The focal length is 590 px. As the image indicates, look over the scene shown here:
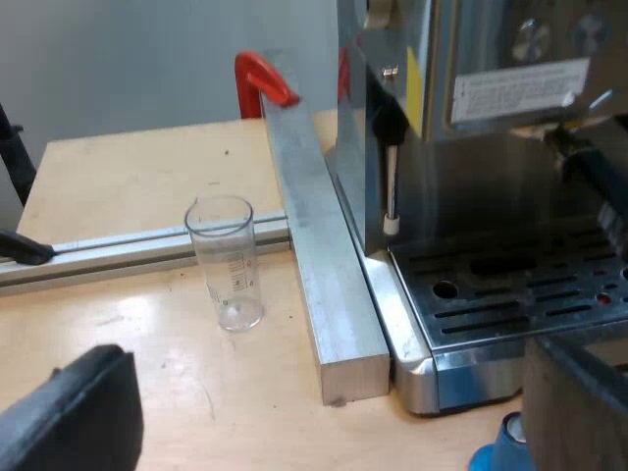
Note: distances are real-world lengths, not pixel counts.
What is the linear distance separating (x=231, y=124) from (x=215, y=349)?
0.370m

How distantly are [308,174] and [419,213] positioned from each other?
156 millimetres

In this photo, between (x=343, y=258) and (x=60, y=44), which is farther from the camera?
(x=60, y=44)

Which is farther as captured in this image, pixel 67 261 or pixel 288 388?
pixel 67 261

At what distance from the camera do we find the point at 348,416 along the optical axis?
0.441 metres

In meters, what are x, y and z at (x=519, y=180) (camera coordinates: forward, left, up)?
(0.472, -0.156, 0.056)

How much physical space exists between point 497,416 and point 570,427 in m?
0.359

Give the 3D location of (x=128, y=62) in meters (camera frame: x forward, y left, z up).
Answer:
(0.941, 0.304, 0.296)

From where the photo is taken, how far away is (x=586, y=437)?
0.308ft

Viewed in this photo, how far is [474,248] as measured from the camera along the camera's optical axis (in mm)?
490

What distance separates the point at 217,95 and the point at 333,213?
525 mm

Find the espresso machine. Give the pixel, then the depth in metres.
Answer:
(442, 118), 0.299 metres

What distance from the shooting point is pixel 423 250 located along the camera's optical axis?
0.489 m

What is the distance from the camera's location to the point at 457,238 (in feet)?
1.637

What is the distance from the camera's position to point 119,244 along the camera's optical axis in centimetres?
55.9

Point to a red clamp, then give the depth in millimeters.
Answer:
(261, 78), 704 millimeters

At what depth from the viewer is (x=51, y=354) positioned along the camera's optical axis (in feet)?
1.641

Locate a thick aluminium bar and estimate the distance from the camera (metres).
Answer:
[319, 255], 0.500 metres

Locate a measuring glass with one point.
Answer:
[229, 260]

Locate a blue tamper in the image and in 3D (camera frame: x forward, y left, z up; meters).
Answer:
(505,445), at (0.354, -0.108, -0.115)

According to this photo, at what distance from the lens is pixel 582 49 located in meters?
0.289

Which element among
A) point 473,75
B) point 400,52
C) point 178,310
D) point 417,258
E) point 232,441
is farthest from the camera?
point 178,310
